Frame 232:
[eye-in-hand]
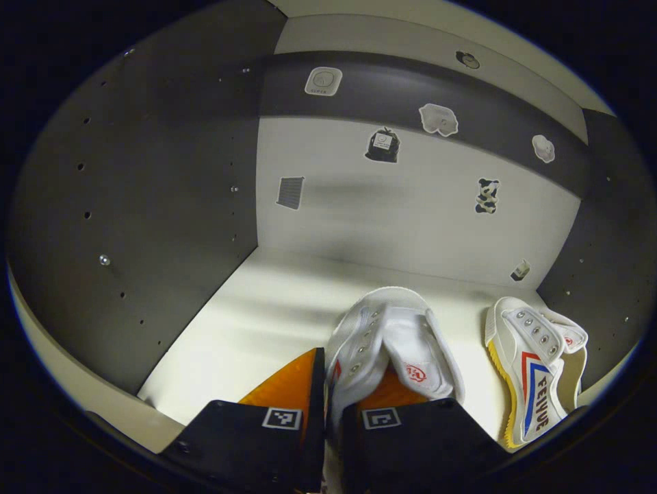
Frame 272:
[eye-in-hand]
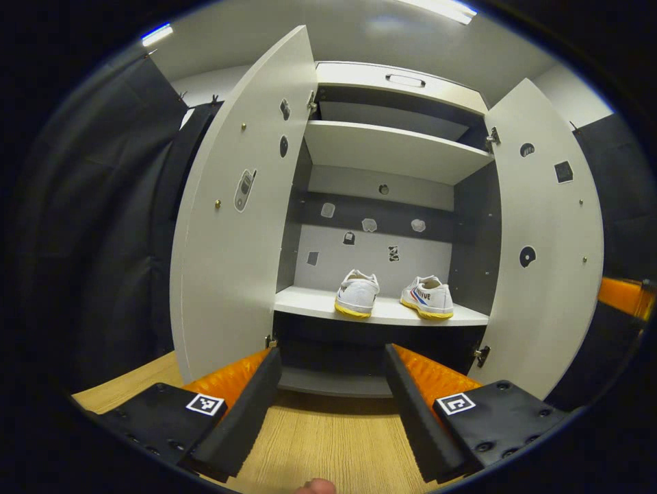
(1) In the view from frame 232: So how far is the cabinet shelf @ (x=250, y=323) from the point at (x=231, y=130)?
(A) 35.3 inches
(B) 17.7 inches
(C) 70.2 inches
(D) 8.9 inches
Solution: D
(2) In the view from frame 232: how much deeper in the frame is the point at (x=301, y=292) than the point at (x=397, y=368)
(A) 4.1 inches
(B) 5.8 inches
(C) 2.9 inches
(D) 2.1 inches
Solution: B
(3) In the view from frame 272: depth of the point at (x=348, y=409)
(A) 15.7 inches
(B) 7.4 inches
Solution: A
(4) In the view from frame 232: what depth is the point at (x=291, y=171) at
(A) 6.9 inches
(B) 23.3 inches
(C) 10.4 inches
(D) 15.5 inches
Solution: C
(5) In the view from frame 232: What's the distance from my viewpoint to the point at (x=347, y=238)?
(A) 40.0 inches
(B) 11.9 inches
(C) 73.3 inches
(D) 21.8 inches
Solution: B
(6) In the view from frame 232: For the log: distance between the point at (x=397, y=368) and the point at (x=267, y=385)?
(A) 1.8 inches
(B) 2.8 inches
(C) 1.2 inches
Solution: B
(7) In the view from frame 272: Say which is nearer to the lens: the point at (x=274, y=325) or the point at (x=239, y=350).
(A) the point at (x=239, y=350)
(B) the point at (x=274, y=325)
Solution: A
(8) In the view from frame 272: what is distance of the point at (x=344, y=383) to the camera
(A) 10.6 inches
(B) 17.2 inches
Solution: B
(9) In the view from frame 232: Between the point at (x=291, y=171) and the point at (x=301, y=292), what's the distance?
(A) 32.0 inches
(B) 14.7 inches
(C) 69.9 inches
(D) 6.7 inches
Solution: D
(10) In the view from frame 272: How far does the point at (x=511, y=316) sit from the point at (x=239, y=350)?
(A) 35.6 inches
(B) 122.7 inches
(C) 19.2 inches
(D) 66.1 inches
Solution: C
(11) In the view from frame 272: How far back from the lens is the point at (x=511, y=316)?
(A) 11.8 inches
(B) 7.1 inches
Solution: A
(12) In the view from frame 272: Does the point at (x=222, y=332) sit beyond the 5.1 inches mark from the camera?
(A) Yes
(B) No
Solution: A
